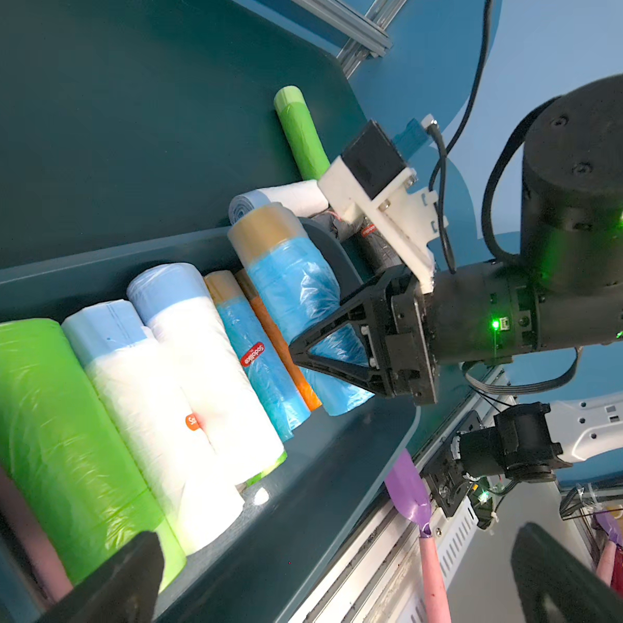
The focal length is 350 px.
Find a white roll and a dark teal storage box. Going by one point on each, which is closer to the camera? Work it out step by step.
White roll: at (170, 295), depth ≈ 22.6 cm
Dark teal storage box: at (249, 578), depth ≈ 25.6 cm
Compare the depths: 22.6 < 25.6
Answer: white roll
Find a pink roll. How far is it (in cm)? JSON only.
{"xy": [48, 569], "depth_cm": 17.4}
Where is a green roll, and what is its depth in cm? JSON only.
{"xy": [21, 379], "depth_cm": 16.2}
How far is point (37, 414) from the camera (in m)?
0.161
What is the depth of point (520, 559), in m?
0.089
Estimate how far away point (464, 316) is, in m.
0.200
